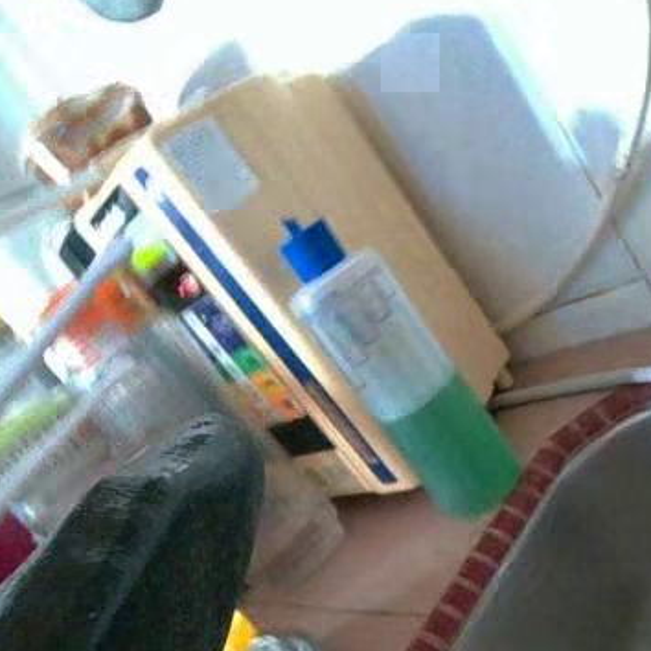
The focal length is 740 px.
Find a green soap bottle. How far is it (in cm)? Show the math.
Pixel: (403, 396)
Edge pixels: (292, 221), (499, 503)
Span in the image = √((499 - 292)² + (503 - 221)²) = 350 px
Physical span ≈ 20.3 cm
Distance = focal length · physical span / span in the image = 740 · 20.3 / 350 = 42.9 cm
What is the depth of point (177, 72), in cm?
61.6
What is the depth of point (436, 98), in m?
0.500
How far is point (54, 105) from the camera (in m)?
0.537
